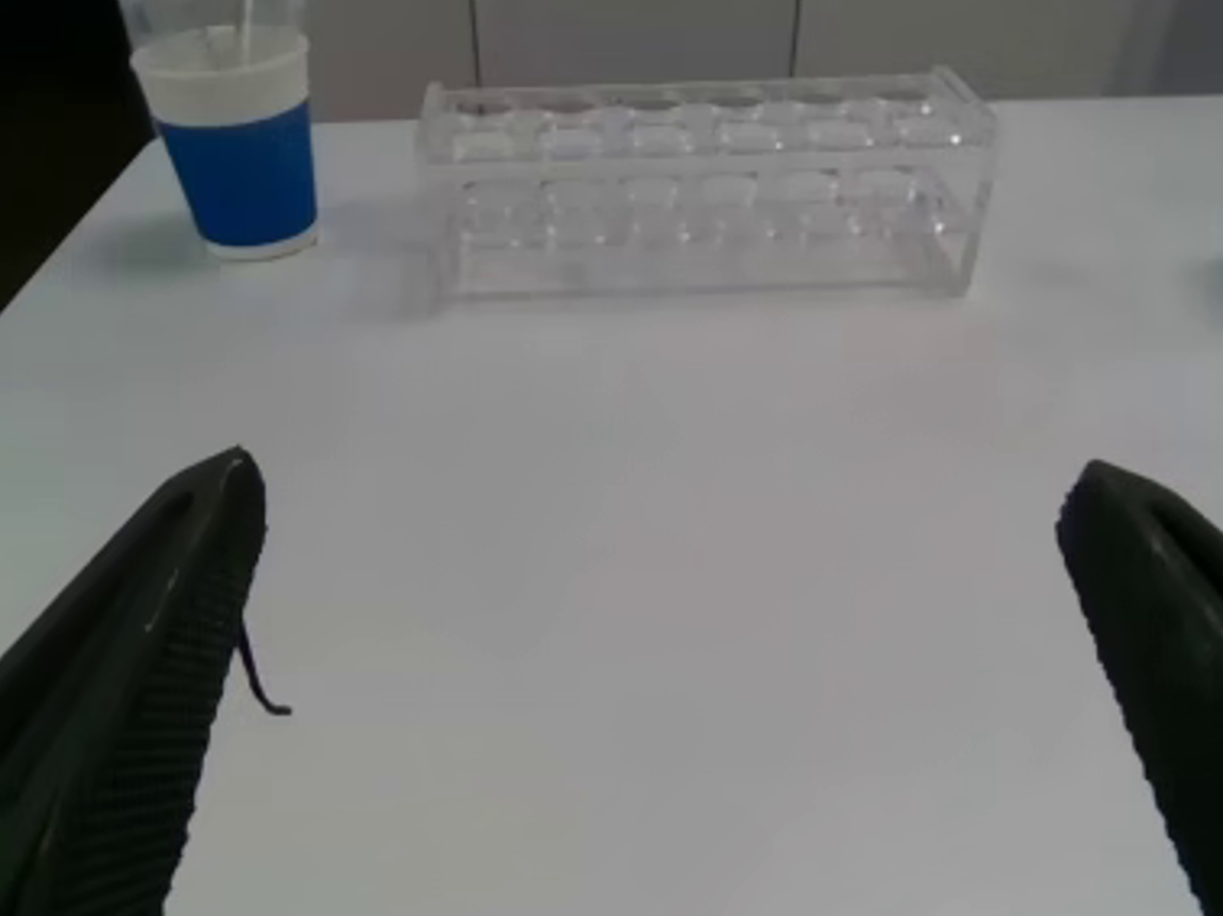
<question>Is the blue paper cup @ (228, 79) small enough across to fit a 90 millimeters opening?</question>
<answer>Yes.</answer>
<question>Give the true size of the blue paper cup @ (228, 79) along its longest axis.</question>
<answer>That's around 100 millimeters.</answer>
